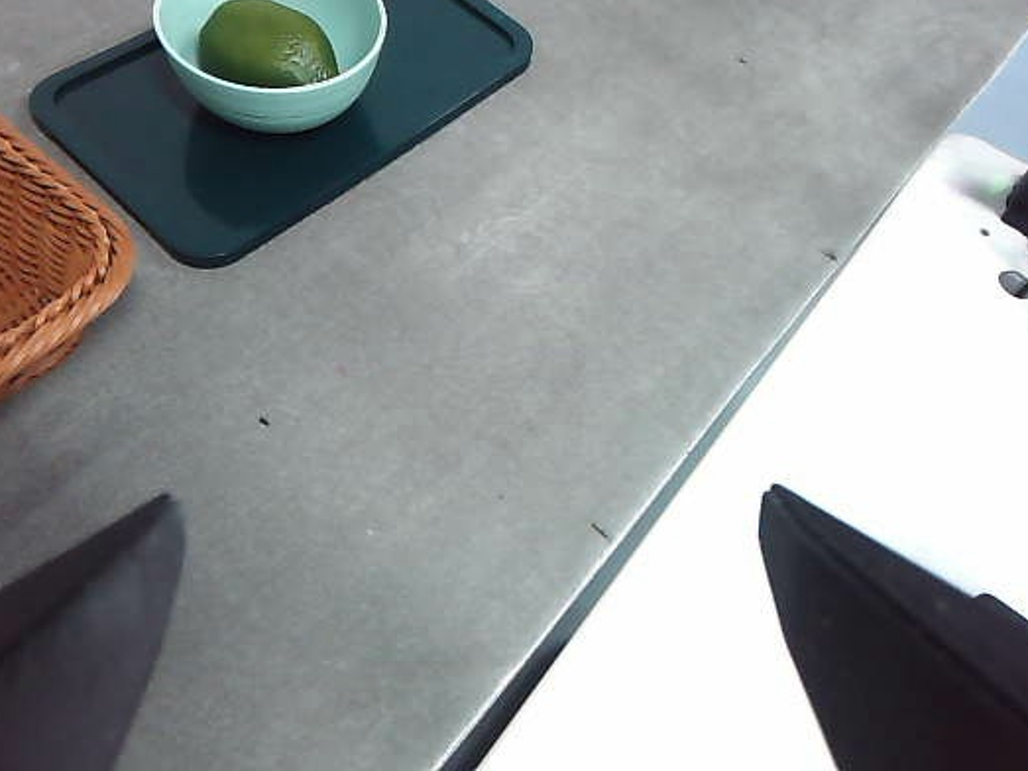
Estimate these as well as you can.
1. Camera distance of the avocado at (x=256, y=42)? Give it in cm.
roughly 47.9 cm
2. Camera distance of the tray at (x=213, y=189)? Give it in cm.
roughly 47.7 cm
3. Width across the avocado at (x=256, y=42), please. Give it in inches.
roughly 2.8 in
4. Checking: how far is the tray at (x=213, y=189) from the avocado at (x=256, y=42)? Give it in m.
roughly 0.082 m
